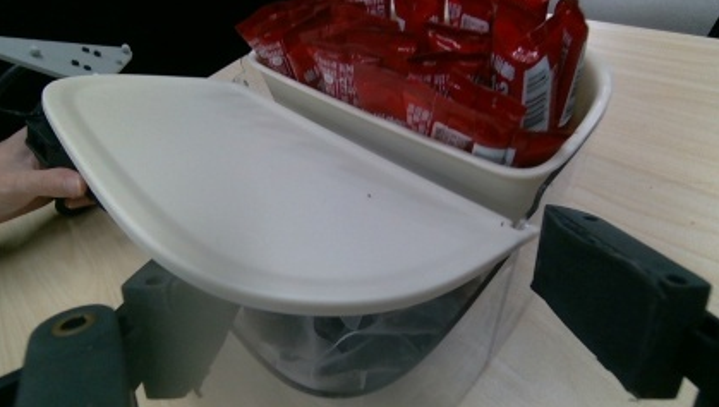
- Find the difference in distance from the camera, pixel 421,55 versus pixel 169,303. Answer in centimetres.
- roughly 6.5 centimeters
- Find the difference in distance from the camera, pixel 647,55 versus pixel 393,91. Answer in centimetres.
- roughly 21.5 centimeters
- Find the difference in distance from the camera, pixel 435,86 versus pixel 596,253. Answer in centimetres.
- roughly 4.9 centimeters
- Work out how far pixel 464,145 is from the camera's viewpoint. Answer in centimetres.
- roughly 11.4 centimeters
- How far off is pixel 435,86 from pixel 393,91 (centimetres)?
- roughly 1.4 centimeters
